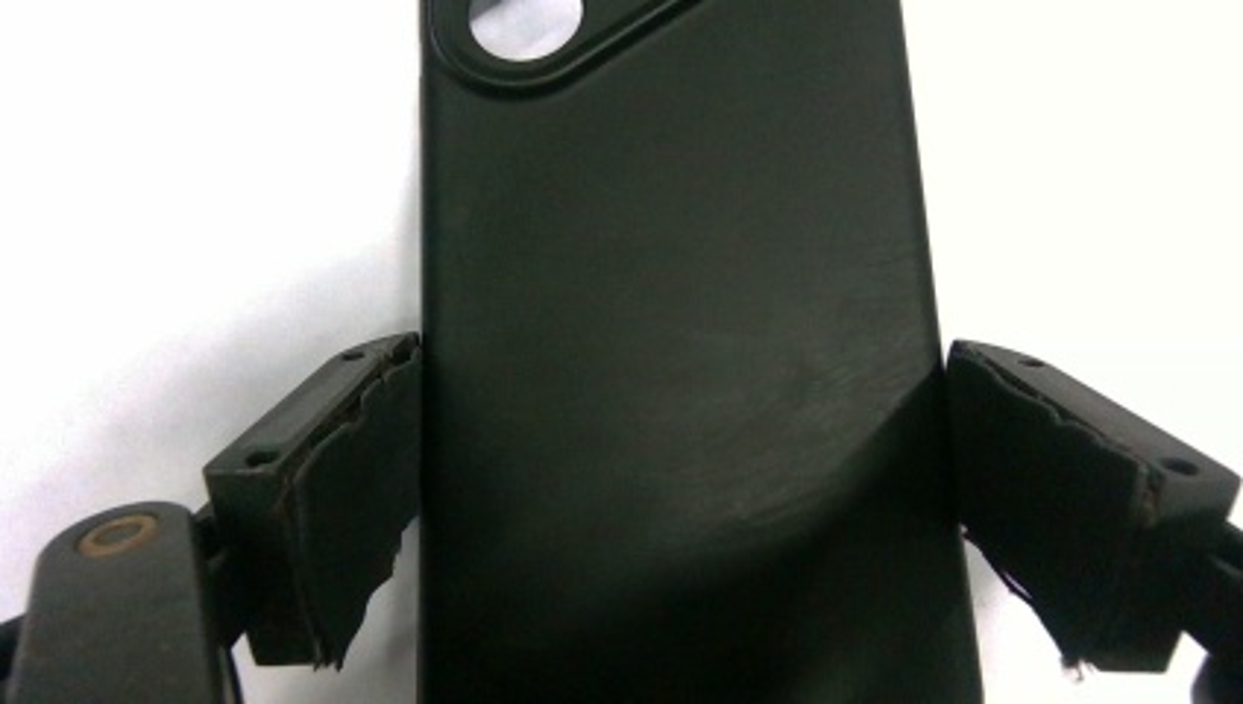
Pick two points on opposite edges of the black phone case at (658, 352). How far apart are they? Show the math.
Physical size ~ 7.2 cm
Edge pixels: (426, 352), (939, 352)
Size in the image = 939 - 426 = 513 px
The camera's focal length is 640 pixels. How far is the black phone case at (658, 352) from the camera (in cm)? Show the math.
Depth = focal length * physical size / size in the image = 640 * 7.2 / 513 = 9.0 cm
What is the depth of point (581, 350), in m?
0.090
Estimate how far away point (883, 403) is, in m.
0.087
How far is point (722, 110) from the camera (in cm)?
9.4
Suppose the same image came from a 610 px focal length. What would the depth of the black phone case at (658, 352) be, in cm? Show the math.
Depth = focal length * physical size / size in the image = 610 * 7.2 / 513 = 8.6 cm
